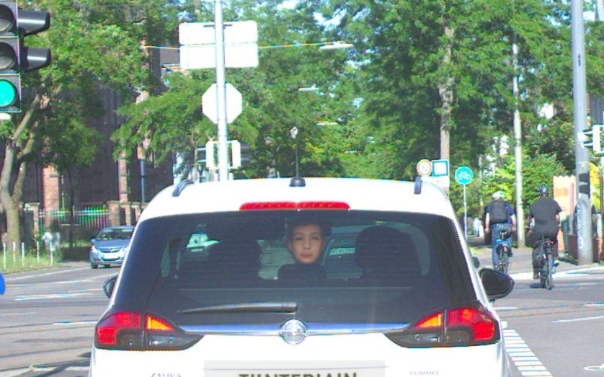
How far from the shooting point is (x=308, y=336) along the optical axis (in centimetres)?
941

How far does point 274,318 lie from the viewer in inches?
377

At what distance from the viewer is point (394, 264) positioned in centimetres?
971

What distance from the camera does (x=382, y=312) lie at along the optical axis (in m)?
9.68

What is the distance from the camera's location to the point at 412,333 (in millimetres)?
9689

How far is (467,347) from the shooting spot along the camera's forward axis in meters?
9.62

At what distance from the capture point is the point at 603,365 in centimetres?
2297
